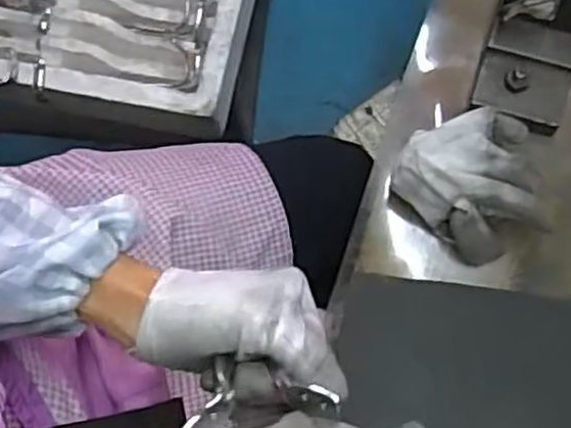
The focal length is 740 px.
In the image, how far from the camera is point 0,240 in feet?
1.180

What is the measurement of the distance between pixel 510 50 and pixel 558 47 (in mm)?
32

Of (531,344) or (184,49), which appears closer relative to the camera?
(531,344)

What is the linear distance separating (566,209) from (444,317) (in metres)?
0.113

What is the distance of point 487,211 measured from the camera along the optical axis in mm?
445

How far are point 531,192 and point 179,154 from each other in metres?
0.308

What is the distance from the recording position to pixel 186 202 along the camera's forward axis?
0.582m

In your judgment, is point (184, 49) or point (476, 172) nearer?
point (476, 172)

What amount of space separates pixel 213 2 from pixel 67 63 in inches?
6.97

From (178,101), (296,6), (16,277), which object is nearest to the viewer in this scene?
(16,277)

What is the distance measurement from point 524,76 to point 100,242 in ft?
1.023

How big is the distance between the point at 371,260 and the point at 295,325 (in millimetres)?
168

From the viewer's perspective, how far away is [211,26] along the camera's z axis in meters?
0.835

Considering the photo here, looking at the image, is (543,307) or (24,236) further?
(543,307)

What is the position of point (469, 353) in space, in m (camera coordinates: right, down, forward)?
(0.121, 0.092, 0.485)

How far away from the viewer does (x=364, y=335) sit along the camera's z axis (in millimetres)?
483

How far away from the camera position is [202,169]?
0.613 meters

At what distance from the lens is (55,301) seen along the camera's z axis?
362 millimetres

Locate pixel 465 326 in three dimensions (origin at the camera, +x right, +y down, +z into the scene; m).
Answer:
(0.119, 0.074, 0.485)

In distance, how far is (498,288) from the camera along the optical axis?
488mm

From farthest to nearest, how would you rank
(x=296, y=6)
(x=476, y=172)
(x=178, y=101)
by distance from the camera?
(x=296, y=6) > (x=178, y=101) > (x=476, y=172)

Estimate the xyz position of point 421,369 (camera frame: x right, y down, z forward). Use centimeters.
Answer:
(8.9, 10.2, 48.3)

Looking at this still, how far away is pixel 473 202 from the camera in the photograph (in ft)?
1.475
